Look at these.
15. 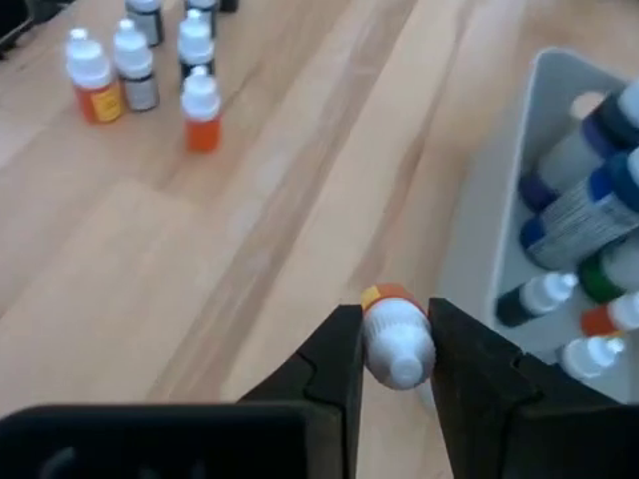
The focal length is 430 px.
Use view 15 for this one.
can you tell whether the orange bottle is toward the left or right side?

left

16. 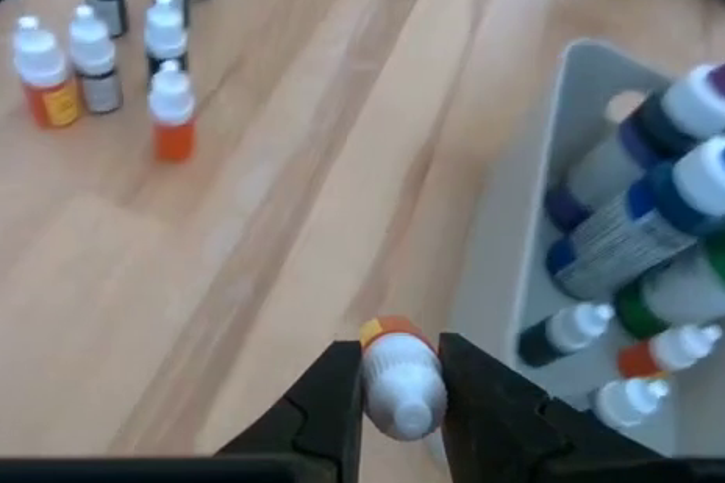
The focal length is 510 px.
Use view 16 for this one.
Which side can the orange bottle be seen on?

left

